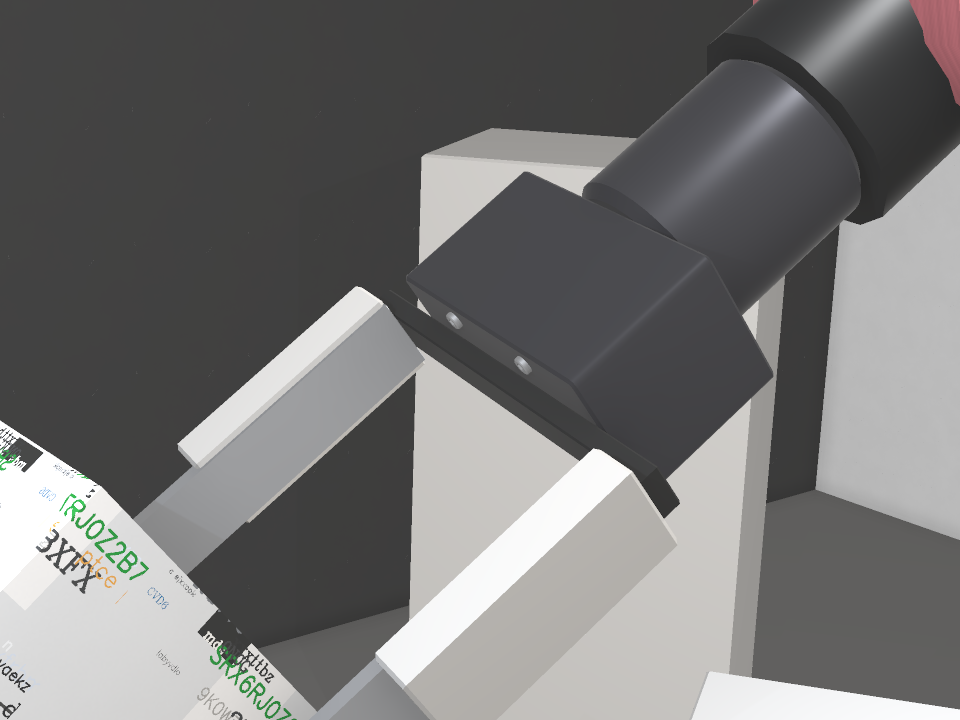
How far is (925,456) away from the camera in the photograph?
165.53 inches

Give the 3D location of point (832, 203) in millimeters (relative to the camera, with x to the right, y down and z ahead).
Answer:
(90, -40, 425)

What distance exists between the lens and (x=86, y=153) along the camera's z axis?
2.92 metres

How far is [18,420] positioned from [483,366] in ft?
8.69

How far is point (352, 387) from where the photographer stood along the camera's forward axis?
0.46 metres

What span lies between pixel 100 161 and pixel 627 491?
8.837 ft

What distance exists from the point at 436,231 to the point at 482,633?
2.07 metres

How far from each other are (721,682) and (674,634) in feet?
4.34

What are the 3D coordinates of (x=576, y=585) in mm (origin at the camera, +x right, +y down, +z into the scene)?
(21, 49, 367)

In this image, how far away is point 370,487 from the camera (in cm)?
349.8

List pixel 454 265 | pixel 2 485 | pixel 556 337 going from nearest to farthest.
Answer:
pixel 2 485 → pixel 556 337 → pixel 454 265

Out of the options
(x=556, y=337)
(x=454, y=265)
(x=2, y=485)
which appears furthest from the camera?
(x=454, y=265)

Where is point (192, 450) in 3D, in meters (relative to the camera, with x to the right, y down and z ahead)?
(-0.078, 0.025, 0.454)

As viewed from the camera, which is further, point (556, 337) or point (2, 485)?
point (556, 337)

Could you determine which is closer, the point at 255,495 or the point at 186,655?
the point at 186,655

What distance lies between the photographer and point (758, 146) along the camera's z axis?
415 mm

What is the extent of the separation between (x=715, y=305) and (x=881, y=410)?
4018 millimetres

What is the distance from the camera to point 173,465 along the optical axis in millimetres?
3174

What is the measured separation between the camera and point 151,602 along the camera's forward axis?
1.120ft

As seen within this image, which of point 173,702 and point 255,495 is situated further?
point 255,495

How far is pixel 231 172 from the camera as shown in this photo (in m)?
3.12

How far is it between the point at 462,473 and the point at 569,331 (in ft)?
6.89

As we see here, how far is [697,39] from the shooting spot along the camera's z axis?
150.75 inches
